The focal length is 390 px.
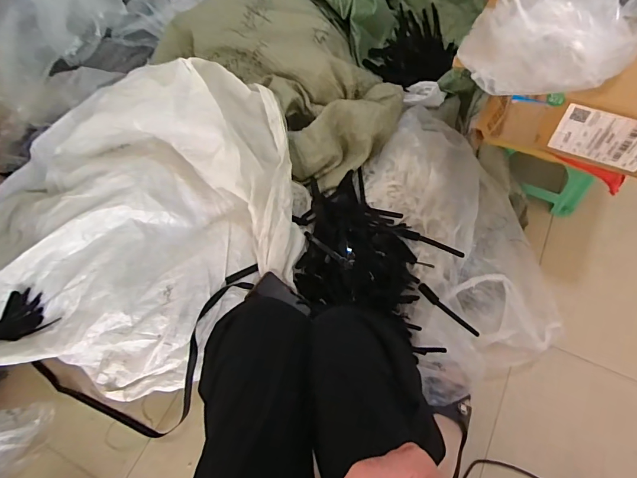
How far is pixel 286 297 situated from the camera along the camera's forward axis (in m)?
0.82

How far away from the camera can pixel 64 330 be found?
748 mm

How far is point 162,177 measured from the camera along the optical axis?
2.715ft

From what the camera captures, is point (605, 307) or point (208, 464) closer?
point (208, 464)

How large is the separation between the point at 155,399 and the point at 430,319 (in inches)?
23.04

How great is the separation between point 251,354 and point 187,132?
484 mm

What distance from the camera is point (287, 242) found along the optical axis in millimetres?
801

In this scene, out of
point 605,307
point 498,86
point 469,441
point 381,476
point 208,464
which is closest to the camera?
point 381,476

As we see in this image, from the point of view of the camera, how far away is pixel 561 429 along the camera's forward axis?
0.72 metres

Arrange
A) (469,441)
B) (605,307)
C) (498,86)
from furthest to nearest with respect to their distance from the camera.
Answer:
(605,307) → (469,441) → (498,86)

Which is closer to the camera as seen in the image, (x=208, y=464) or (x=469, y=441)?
(x=208, y=464)

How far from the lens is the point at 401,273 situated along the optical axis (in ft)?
2.57

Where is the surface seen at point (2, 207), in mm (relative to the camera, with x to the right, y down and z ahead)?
(-799, -79, 1056)

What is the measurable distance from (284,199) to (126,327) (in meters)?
0.37

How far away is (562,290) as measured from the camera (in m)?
0.83

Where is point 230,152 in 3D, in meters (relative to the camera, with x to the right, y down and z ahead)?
(-0.162, -0.160, 0.740)

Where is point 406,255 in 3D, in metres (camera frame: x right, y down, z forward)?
(0.184, 0.034, 0.797)

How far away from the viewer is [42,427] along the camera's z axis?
80.9 cm

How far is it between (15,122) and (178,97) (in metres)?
0.59

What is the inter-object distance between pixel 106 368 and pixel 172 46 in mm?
804

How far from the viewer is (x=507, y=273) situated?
80.1 cm

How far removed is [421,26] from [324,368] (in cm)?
109.4
